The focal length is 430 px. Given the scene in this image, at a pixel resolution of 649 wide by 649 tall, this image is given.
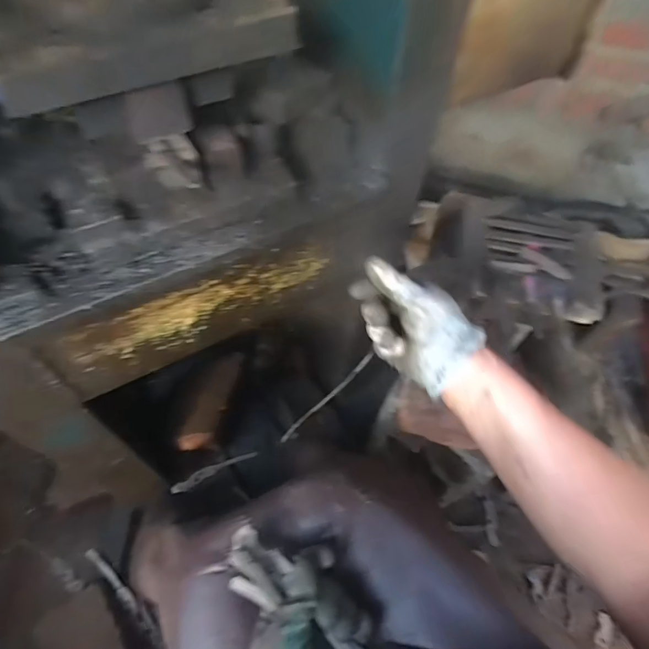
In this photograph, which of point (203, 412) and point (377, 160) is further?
point (203, 412)

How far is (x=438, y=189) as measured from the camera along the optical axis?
130.7cm

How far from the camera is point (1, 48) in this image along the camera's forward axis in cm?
26.7

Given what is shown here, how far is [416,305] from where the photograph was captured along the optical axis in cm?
37.2

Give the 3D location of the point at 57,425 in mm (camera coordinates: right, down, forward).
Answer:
(-326, 123, 525)

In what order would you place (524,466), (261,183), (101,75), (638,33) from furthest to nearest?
(638,33) → (261,183) → (524,466) → (101,75)

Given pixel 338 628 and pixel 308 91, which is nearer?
pixel 338 628

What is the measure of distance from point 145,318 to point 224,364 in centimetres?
53.3

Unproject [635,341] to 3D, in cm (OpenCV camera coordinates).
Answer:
(48.7, 2.6, 67.2)

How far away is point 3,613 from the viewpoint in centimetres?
82.0

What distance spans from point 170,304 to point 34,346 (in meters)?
0.132

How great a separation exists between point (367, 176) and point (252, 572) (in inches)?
16.34

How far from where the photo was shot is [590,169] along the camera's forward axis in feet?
3.900

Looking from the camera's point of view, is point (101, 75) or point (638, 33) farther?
point (638, 33)

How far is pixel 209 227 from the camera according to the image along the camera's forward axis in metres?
0.419

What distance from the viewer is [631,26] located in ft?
3.371

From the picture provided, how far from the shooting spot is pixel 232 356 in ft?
3.303

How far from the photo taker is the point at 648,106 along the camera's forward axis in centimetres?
106.7

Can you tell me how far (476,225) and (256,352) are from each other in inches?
24.64

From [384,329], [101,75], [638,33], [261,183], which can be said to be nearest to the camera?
[101,75]

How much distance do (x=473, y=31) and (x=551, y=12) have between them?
112 millimetres

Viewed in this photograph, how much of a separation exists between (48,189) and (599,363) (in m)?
0.755

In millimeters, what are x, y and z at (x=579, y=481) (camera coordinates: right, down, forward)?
(183, 112, 308)
